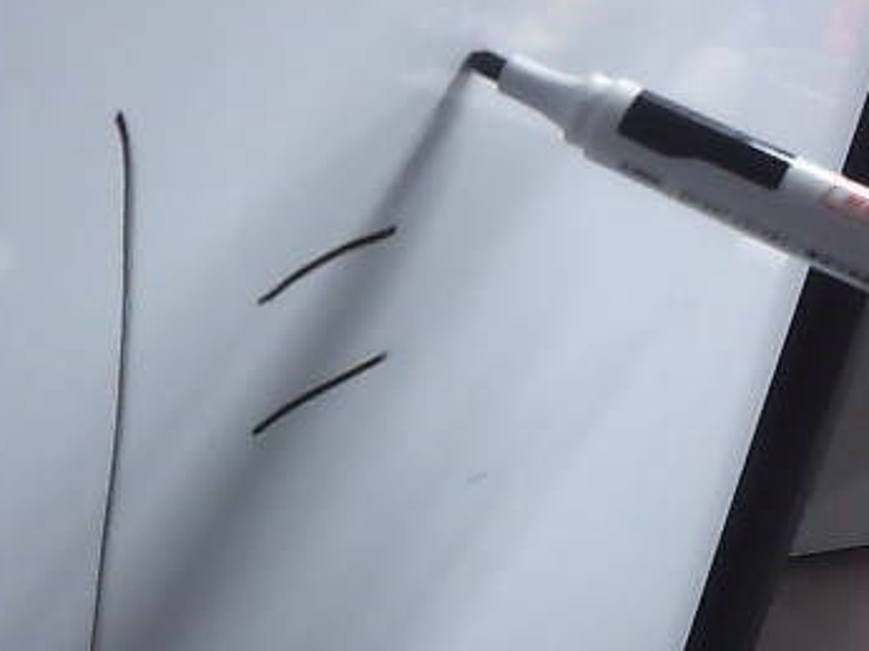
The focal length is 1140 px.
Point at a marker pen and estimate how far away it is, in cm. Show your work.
Position in the image: (855, 232)
Opposite edges: (812, 263), (848, 180)
Apparent size = √((848 − 812)² + (263 − 180)²) = 90 px
True size ≈ 1.4 cm
Depth = focal length × true size / apparent size = 1140 × 1.4 / 90 = 17.7 cm
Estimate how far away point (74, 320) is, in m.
0.168
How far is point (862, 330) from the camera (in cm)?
40.1
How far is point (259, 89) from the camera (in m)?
0.174
